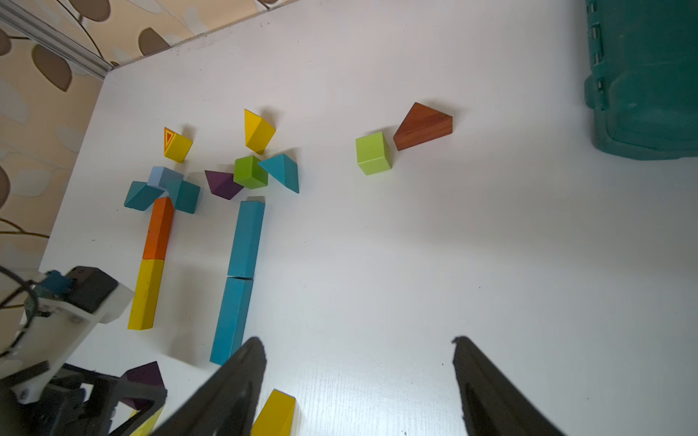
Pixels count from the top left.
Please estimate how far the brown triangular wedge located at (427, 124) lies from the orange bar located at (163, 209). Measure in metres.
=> 0.397 m
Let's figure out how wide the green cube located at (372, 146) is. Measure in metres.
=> 0.034 m
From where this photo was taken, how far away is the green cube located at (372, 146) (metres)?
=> 0.258 m
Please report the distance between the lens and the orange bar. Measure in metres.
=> 0.376 m
